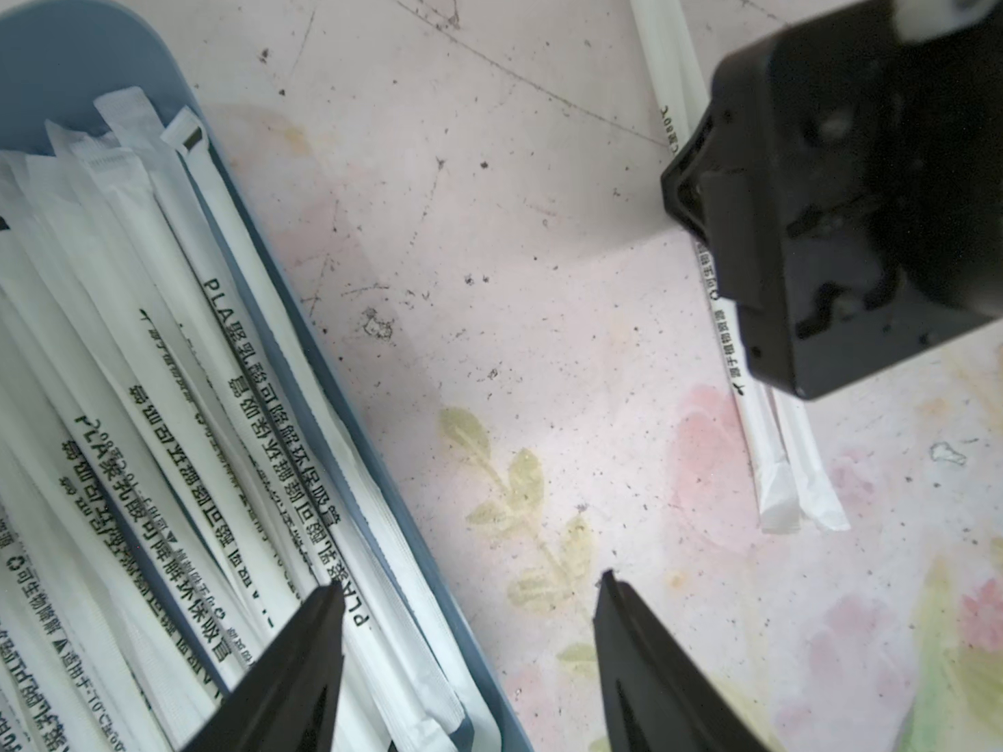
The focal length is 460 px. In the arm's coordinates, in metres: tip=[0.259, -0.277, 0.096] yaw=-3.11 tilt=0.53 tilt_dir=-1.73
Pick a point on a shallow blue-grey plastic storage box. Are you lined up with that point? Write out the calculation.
Shallow blue-grey plastic storage box: at (38, 43)
Where the gripper would land: (450, 507)
Offset right in the picture ~ -0.119 m
Offset up in the picture ~ 0.134 m
Picture right, in the arm's axes = (cos(yaw), sin(yaw)) = (cos(-3.11), sin(-3.11)) = (-1.000, -0.032)
Picture up, in the arm's axes = (-sin(yaw), cos(yaw)) = (0.032, -1.000)
Move = offset right * picture right + offset up * picture up = -0.119 * (-1.000, -0.032) + 0.134 * (0.032, -1.000) = (0.123, -0.130) m
New position = tip + move = (0.259, -0.277) + (0.123, -0.130) = (0.382, -0.407) m
Distance to move = sqrt(0.123**2 + (-0.130)**2) = 0.179 m
Lined up (within 0.02 m)? 0.179 >= 0.02, so no
